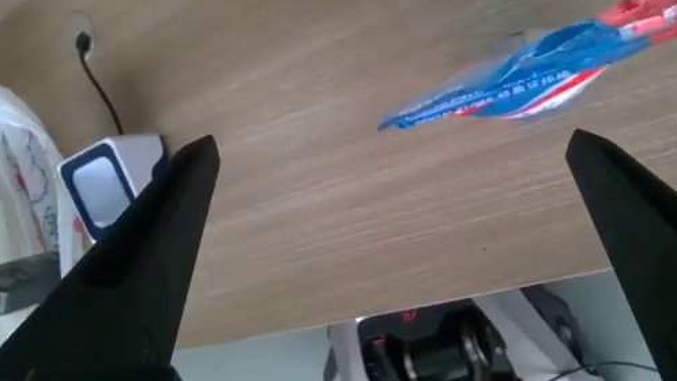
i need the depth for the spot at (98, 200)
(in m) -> around 0.482 meters
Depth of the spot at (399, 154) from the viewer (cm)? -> around 40.3 centimeters
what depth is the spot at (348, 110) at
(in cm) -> around 41.9 centimeters
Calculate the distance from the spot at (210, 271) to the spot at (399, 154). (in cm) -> around 25.6 centimeters
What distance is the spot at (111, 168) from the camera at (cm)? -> around 46.5 centimeters
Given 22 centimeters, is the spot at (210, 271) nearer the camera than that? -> no
